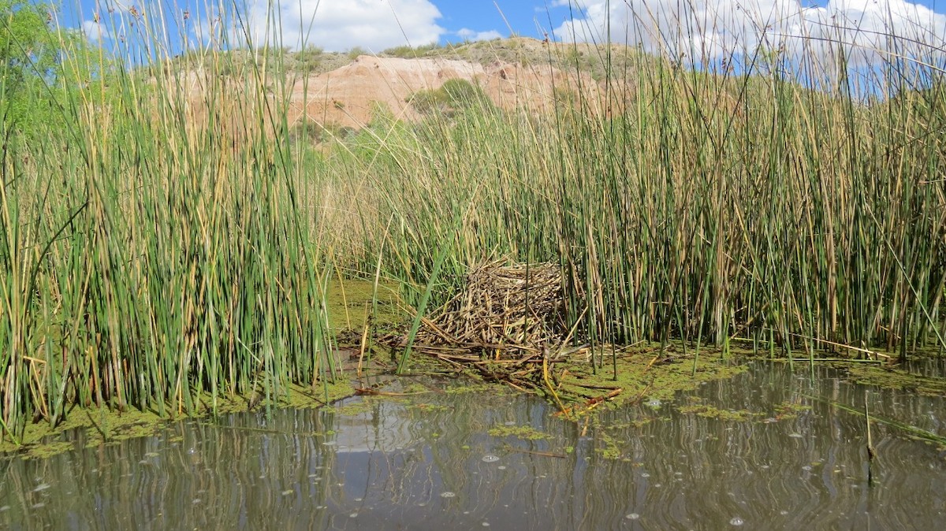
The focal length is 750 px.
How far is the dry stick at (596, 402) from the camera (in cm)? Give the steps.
Edge pixels: (565, 416), (622, 388)
Actual span ≈ 19.0 cm
Apparent span = √((622 − 565)² + (416 − 388)²) = 64 px
Depth = focal length × actual span ÷ apparent span = 750 × 19.0 ÷ 64 = 222.7 cm
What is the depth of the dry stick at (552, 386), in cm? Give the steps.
Edge pixels: (543, 356), (567, 416)
Actual span ≈ 19.6 cm
Apparent span = √((567 − 543)² + (416 − 356)²) = 65 px
Depth = focal length × actual span ÷ apparent span = 750 × 19.6 ÷ 65 = 226.2 cm
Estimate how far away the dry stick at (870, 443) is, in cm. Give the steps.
Edge pixels: (867, 390), (872, 484)
Actual span ≈ 21.0 cm
Apparent span = √((872 − 867)² + (484 − 390)²) = 94 px
Depth = focal length × actual span ÷ apparent span = 750 × 21.0 ÷ 94 = 167.6 cm
